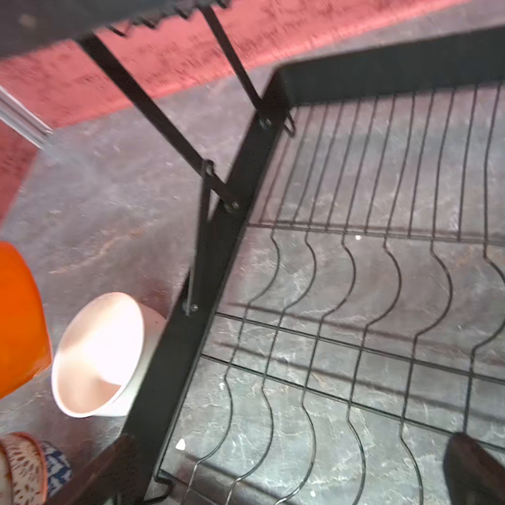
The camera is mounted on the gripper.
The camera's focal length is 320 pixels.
**Question:** From the jaws, how far left or right is the dish rack seen at (406, 390)? No need to be exact.
**Answer:** 9 cm to the right.

**Question:** Along the approach vector, what's the offset from the TCP to the white bowl seen at (109, 341)? No need to be exact.
**Answer:** 22 cm.

**Question:** Along the gripper's forward direction, how far do the fingertips have left to the dish rack seen at (406, 390)? No need to be exact.
**Answer:** 11 cm.

**Question:** Is the white bowl seen at (109, 341) on the gripper's right or left side?
**Answer:** Left.

